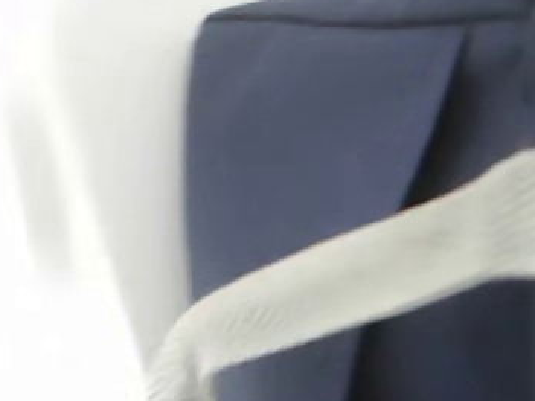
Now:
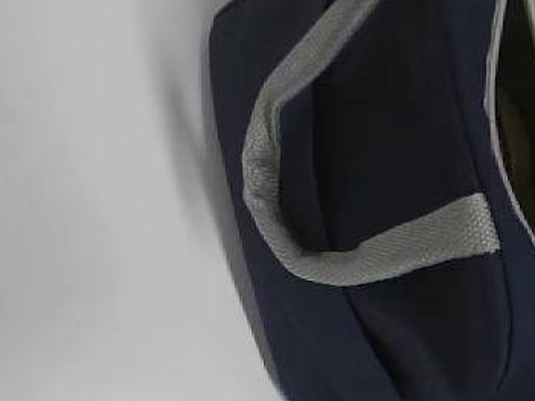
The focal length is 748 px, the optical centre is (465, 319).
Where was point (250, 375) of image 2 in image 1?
out of view
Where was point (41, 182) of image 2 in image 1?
out of view
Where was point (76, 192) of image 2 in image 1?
out of view
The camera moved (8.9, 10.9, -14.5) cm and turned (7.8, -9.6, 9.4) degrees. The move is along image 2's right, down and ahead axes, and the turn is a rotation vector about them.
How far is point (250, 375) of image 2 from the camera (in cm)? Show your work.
Same point in image 1: out of view, so can't triangulate
Depth ≈ 42.4 cm
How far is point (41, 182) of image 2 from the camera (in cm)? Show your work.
Same point in image 1: out of view, so can't triangulate
Depth ≈ 38.9 cm
